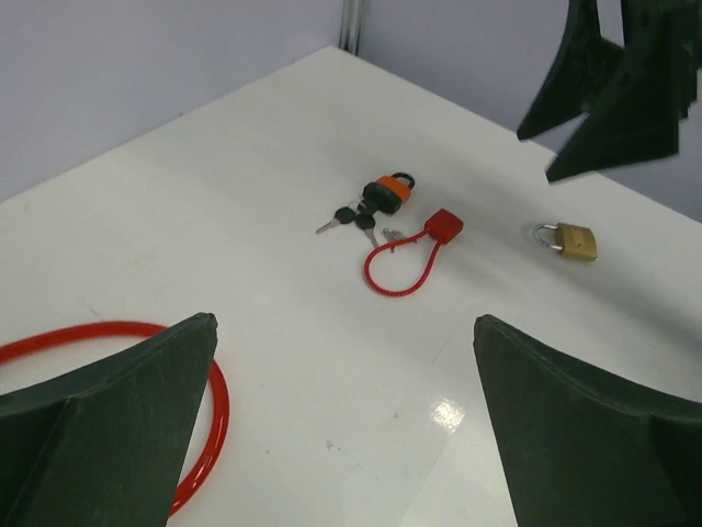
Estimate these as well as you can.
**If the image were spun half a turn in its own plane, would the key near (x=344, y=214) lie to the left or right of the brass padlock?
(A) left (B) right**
B

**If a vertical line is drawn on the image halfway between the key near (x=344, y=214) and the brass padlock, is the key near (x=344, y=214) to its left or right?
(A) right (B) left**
B

